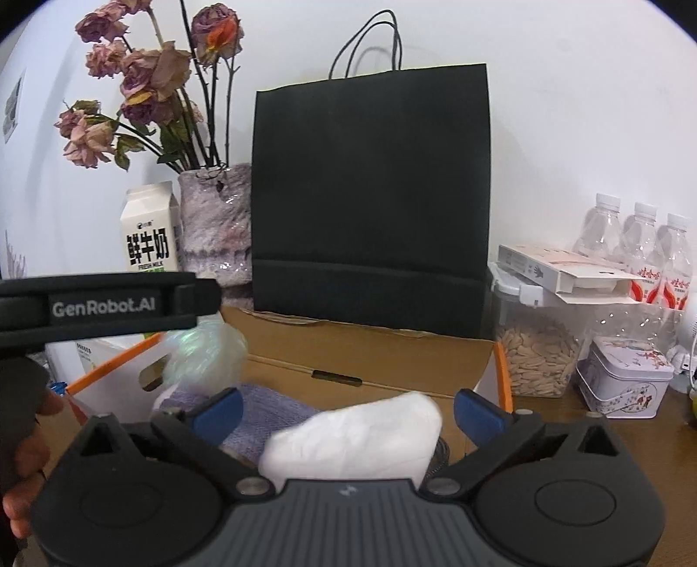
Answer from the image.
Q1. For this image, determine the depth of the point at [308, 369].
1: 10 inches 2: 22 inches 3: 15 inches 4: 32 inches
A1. 3

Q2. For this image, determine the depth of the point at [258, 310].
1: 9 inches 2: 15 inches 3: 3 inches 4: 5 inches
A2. 2

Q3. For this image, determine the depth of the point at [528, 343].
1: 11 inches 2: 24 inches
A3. 1

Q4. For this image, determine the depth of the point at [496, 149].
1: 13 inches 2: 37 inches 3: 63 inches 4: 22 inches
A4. 1

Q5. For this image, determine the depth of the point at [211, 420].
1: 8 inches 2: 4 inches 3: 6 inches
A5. 2

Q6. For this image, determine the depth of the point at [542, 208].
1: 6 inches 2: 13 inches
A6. 2

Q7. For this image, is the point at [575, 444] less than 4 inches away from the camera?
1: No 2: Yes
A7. 2

